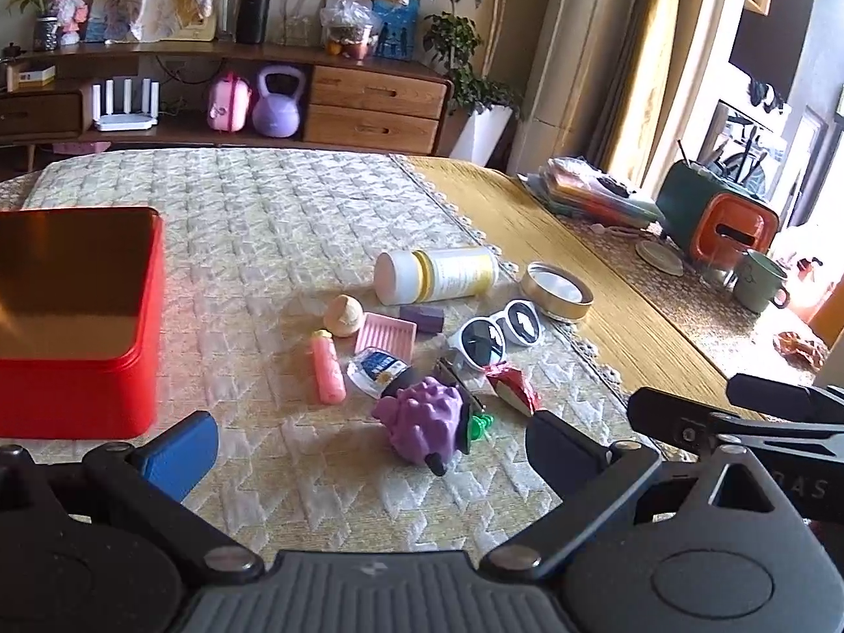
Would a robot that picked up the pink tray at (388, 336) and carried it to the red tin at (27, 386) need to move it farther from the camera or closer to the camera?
closer
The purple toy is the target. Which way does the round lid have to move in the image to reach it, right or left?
left
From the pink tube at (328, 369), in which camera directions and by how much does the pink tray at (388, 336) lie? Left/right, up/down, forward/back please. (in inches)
1.7 inches to the right / 0.7 inches up / 2.3 inches forward
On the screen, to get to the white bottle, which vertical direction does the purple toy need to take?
up
